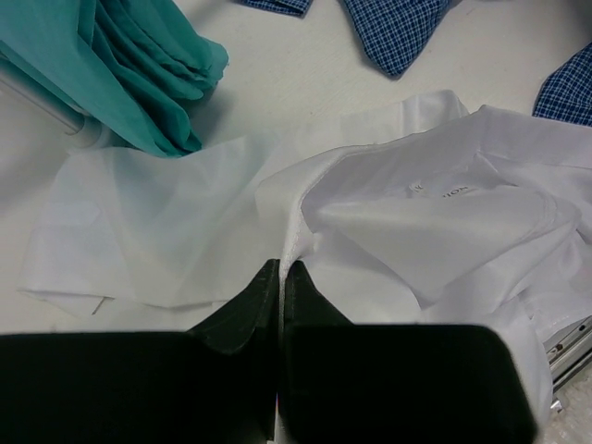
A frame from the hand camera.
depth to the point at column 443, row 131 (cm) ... 26.8
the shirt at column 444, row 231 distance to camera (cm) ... 24.4
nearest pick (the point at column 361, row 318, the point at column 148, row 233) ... point at column 361, row 318
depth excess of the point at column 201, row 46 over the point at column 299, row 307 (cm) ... 19.0
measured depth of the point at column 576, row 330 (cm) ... 29.8
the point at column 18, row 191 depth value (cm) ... 39.9
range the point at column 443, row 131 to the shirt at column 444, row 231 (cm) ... 7.9
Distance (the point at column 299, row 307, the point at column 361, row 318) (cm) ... 15.0
